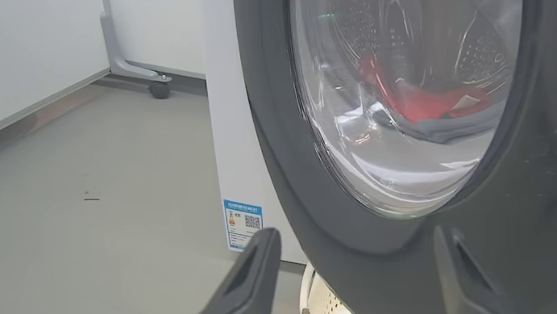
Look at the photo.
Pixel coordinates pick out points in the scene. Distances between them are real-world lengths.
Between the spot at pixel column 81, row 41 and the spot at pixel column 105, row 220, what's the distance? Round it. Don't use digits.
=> forty-seven centimetres
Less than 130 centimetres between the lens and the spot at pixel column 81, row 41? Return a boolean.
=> true
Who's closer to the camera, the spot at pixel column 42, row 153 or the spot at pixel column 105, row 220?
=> the spot at pixel column 105, row 220
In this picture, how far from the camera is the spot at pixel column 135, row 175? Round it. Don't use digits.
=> seventy-eight centimetres
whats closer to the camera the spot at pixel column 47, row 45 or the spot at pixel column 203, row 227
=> the spot at pixel column 203, row 227
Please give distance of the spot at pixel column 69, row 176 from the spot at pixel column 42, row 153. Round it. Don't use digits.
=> ten centimetres
